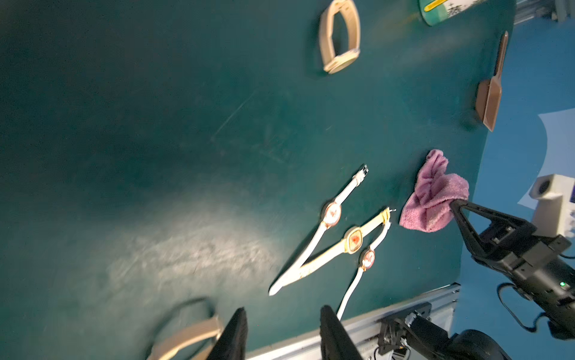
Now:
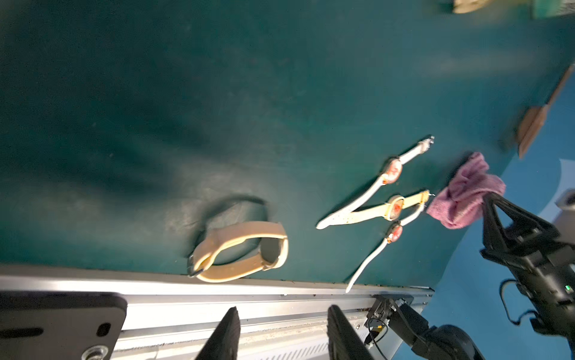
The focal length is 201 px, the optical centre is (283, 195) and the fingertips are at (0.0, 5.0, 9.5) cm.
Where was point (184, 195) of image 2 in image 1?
[120, 328]
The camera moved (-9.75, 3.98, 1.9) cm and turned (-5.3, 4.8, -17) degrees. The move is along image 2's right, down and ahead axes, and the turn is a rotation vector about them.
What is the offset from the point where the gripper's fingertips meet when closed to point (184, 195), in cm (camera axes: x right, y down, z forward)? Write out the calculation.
Match in image 1: (120, 328)
Lens distortion: small
Corrected for the turn = (120, 328) rotated by (5.3, -4.8, 17) degrees = (67, 256)
Disparity in x = 67 - 184 = -117 px
Pixels from centre = 67 - 283 = -216 px
Depth = (focal length * move right - pixels from centre * move ahead) / disparity = (201 * (-9.75) - (-216) * 1.9) / (-117) = (-1959.75 - (-410.4)) / (-117) = -1549.35 / (-117) = 13.2 cm
Right of the camera = (x - centre x) * depth / focal length = (184 - 283) * 13.2 / 201 = -6.5 cm
Down from the camera = (y - centre y) * depth / focal length = (195 - 195) * 13.2 / 201 = 0.0 cm
From the fingertips = (right, down, depth) - fingertips = (-6.5, 0.0, 13.2) - (0.0, 5.0, 9.5) = (-6.5, -5.0, 3.7) cm
Would the fingertips close on that exact spot? no
